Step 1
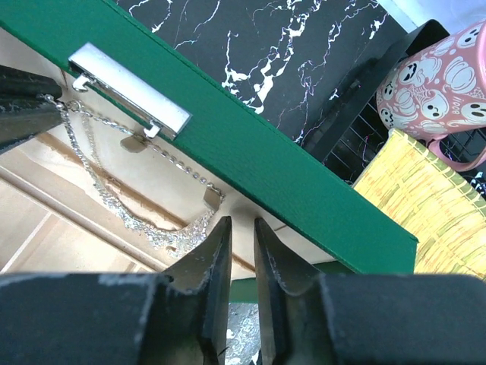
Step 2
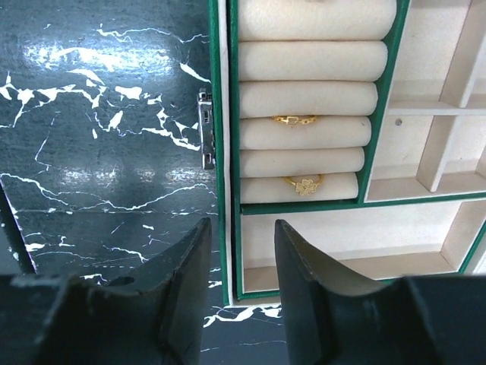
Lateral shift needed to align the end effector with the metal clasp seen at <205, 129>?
left 1.6 cm
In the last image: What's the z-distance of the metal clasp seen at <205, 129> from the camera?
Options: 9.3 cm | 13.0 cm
13.0 cm
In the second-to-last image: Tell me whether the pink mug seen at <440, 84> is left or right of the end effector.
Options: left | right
right
